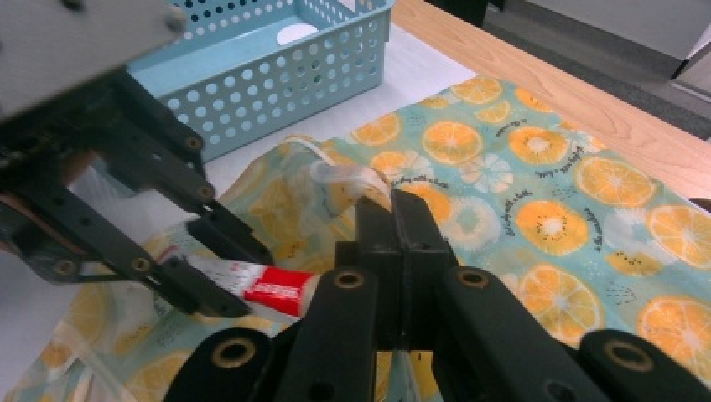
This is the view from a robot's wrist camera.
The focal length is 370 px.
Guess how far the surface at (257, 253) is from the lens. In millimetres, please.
Close to 167 millimetres.
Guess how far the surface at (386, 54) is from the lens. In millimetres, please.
Close to 413 millimetres.
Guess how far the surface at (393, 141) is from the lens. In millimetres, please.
Close to 320 millimetres.
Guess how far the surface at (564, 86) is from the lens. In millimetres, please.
Close to 388 millimetres.
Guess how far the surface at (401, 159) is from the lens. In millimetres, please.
Close to 309 millimetres.
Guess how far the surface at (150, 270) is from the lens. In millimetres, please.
Close to 138 millimetres.
